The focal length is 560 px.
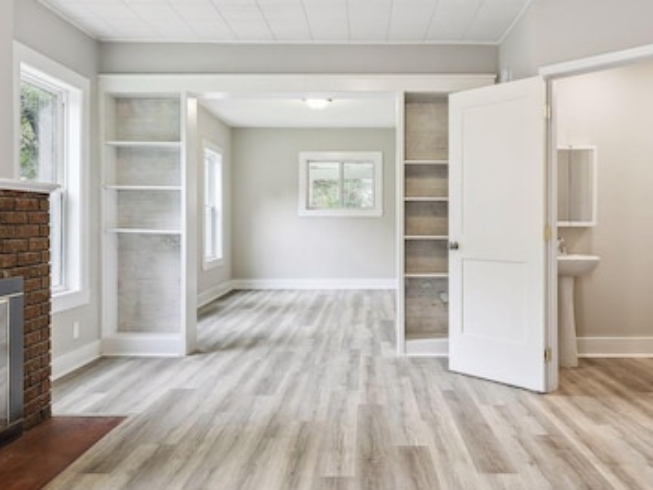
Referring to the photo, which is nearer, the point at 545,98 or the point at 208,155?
the point at 545,98

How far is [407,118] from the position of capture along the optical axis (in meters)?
4.89

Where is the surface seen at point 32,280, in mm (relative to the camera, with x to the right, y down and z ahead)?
(-1660, 195, 3325)

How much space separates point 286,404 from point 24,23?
3061 mm

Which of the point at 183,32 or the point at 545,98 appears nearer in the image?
the point at 545,98

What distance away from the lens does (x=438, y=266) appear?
4.92 metres

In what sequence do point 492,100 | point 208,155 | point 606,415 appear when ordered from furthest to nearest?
point 208,155, point 492,100, point 606,415

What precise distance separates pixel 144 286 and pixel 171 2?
2.39 meters

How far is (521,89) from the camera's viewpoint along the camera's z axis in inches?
149

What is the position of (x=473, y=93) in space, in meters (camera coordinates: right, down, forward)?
(1.12, -1.15, 4.16)

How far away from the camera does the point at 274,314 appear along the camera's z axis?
23.1 feet

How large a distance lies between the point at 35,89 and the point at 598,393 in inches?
181

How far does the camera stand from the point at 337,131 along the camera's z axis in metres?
9.08

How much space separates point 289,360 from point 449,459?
2212mm

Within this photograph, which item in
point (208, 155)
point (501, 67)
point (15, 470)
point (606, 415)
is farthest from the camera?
point (208, 155)

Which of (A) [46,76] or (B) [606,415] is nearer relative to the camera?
(B) [606,415]

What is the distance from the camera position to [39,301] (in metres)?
3.41

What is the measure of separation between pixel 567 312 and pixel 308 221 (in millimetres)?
5314

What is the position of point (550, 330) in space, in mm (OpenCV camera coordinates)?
(1546, 581, 3824)

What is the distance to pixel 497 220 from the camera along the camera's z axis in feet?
13.1

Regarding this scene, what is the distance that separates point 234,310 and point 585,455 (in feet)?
16.9

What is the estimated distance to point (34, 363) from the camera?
10.9 feet

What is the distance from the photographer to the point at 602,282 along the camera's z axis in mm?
4683
